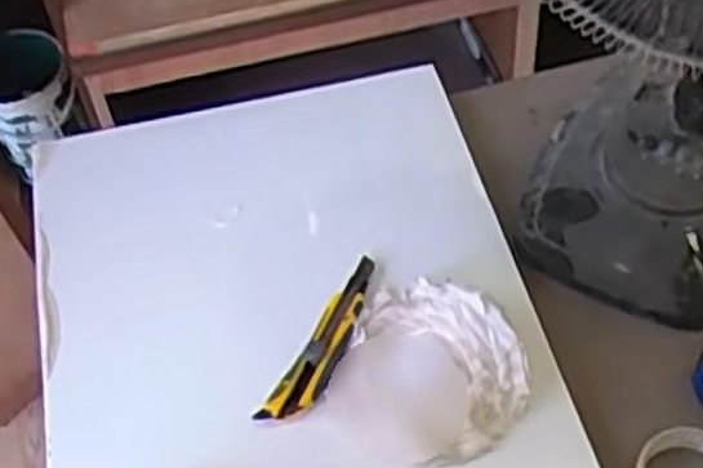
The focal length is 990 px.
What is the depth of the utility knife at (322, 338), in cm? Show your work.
Edge pixels: (374, 259), (264, 421)
Physical size across the view ≈ 17.9 cm
Size in the image = sqrt((374 - 264)^2 + (421 - 259)^2) = 196 px
Distance from the camera = focal length * physical size / size in the image = 990 * 17.9 / 196 = 90.4 cm
